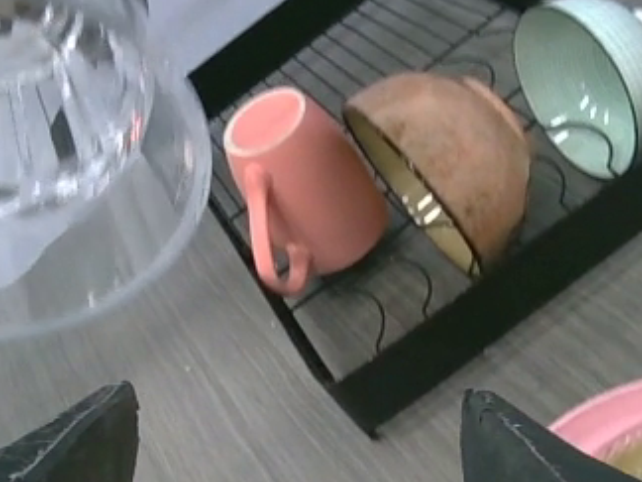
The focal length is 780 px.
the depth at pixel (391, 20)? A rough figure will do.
72 cm
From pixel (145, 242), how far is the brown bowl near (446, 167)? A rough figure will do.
25 cm
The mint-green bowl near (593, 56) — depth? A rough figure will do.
46 cm
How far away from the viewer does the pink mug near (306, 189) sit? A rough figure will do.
48 cm
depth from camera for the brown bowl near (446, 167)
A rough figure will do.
40 cm
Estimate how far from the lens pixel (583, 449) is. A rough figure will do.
36 cm
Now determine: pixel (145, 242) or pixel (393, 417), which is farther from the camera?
pixel (393, 417)
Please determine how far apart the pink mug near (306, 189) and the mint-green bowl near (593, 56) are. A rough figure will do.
18 cm
